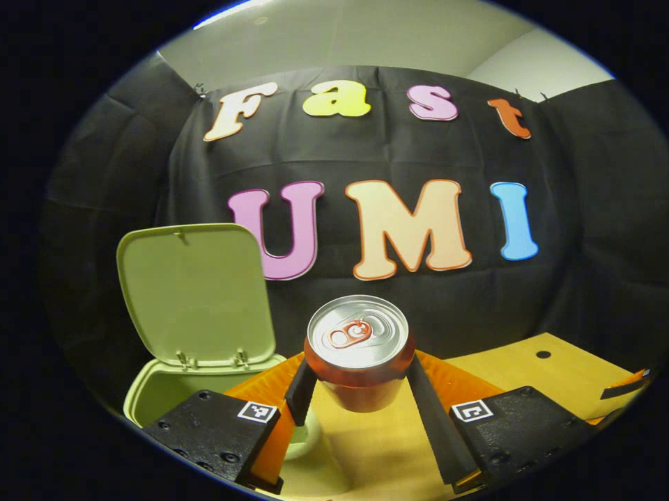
Compute the norm of the vector from pixel (447, 411) to pixel (373, 390). Measure in metres. Number only.
=> 0.05
Find out if pixel (459, 123) is farther than 1 metre from the camera
(Y/N)
=> N
What's the camera depth reading for pixel (411, 346)? Measure in metres. Number only.
=> 0.11
How far does pixel (472, 398) lie from the point of view of this shot? Measure in metres. Number only.
=> 0.06
Need the camera-distance difference: pixel (342, 165) minus pixel (373, 390). Measure in metres. Number only.
=> 0.49
distance from pixel (300, 142) to pixel (459, 123)? Measure in metres. Number only.
=> 0.53
How far from the camera would you say pixel (447, 411) is? Measure in metres. Number only.
=> 0.06
